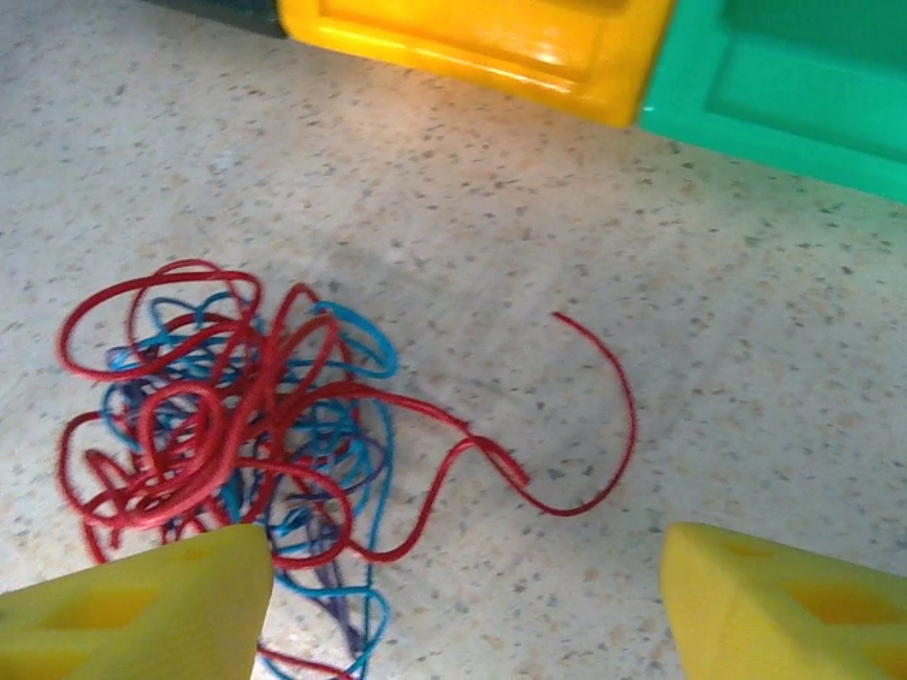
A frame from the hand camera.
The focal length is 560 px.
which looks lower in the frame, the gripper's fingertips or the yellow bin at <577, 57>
the gripper's fingertips

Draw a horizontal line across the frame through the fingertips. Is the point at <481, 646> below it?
yes

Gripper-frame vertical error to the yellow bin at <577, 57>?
7.6 centimeters up

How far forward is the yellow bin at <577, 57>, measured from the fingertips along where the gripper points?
about 10.6 centimeters

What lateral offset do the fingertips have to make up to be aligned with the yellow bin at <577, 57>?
3.2 centimeters to the right

